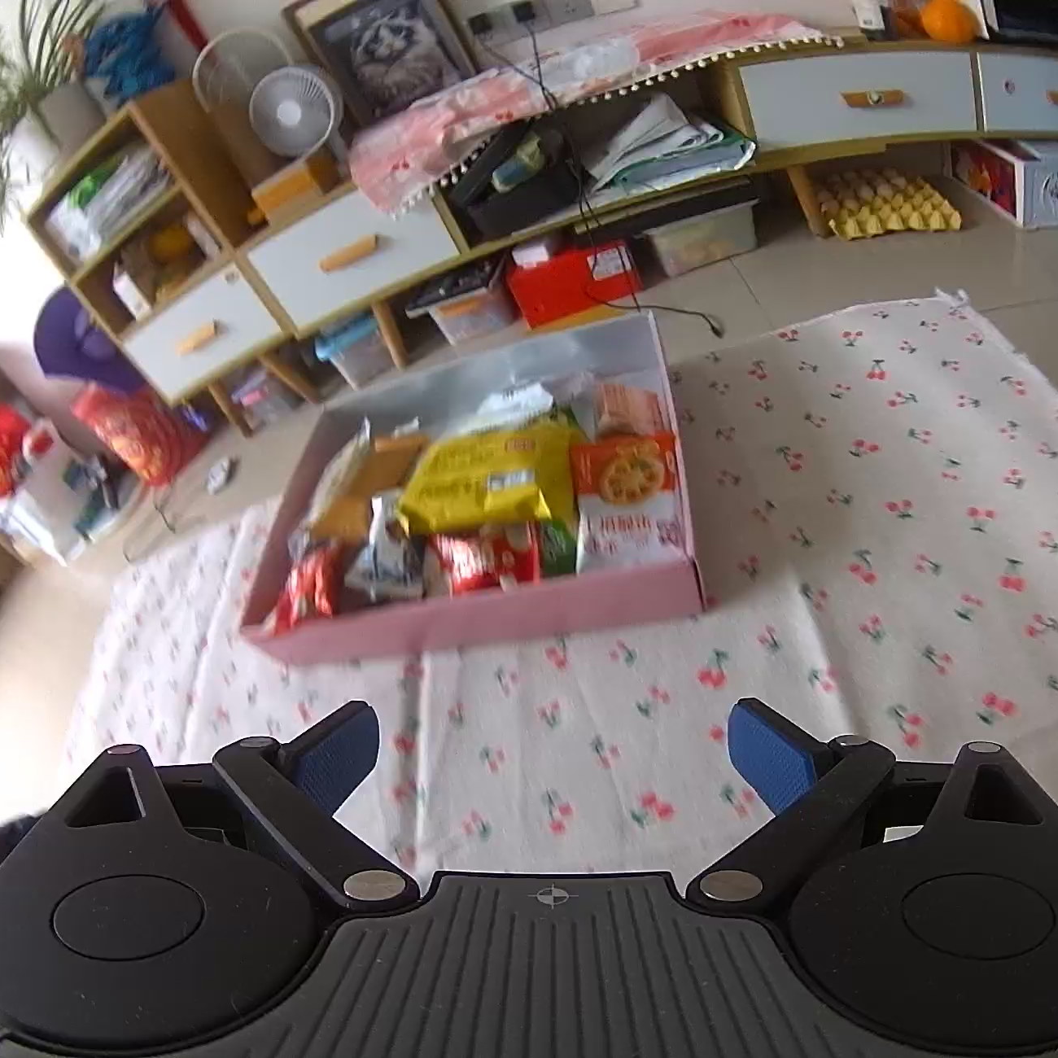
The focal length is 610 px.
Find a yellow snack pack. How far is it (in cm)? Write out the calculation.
Position in the image: (500, 475)
Edges: (407, 483), (570, 472)
Size in the image = sqrt((570 - 407)^2 + (483 - 472)^2) = 163 px
Real size: about 8.0 cm
Distance = focal length * real size / size in the image = 610 * 8.0 / 163 = 29.9 cm
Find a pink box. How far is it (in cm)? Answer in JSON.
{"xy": [622, 351], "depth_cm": 37.6}
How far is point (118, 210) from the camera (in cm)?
76.9
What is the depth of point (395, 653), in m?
0.315
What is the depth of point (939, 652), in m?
0.219
